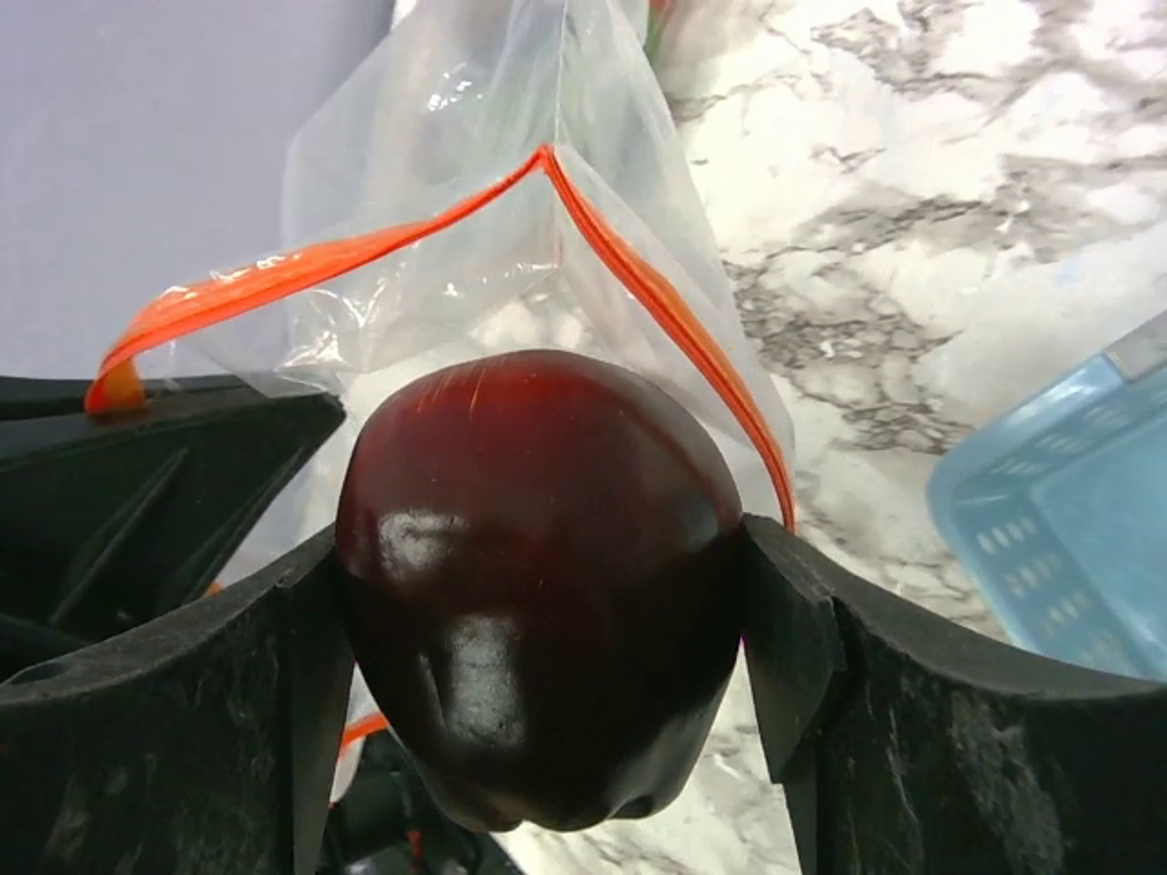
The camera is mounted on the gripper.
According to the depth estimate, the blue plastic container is 27 centimetres from the camera.
